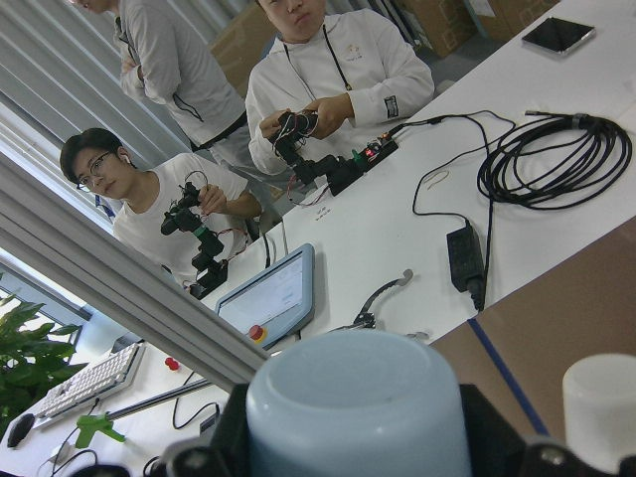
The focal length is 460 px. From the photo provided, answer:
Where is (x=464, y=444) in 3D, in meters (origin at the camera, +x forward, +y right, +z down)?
(0.124, 0.038, 0.057)

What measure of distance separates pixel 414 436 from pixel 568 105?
0.882 m

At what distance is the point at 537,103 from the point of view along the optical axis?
0.886 metres

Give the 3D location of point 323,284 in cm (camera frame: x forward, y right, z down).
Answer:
(95.0, 0.0, 10.1)

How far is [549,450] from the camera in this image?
0.107 meters

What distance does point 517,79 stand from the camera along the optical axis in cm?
97.6

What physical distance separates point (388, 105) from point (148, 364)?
96.1cm

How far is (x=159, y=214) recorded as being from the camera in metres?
1.486

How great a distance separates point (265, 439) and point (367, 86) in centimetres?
136.5

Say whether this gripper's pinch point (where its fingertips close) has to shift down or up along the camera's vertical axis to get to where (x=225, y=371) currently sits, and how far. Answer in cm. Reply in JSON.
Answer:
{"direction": "down", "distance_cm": 9.5}

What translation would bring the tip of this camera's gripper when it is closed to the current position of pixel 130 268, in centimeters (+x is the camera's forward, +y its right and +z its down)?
(28.6, -19.8, -2.8)

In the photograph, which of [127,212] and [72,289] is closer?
[72,289]

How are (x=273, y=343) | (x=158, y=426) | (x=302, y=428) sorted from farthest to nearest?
(x=158, y=426) → (x=273, y=343) → (x=302, y=428)

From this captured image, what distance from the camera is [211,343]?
507mm

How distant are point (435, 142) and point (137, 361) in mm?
942

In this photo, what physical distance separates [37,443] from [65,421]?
0.114 m

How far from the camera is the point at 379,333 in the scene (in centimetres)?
14.8

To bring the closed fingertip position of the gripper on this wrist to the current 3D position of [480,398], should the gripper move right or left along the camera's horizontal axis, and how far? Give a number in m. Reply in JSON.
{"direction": "right", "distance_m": 0.037}

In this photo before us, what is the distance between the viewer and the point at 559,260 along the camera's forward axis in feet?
2.119

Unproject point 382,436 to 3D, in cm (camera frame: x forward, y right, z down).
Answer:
(10.6, 1.4, 4.6)

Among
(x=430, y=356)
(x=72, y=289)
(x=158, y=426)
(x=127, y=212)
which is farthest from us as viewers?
(x=127, y=212)

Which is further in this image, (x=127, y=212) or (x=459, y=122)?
(x=127, y=212)

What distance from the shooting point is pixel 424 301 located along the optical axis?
0.748 m

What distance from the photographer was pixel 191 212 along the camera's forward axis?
4.022 feet

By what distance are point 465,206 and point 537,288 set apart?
0.305 m

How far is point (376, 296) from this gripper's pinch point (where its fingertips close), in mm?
661

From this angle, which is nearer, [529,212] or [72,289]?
[72,289]
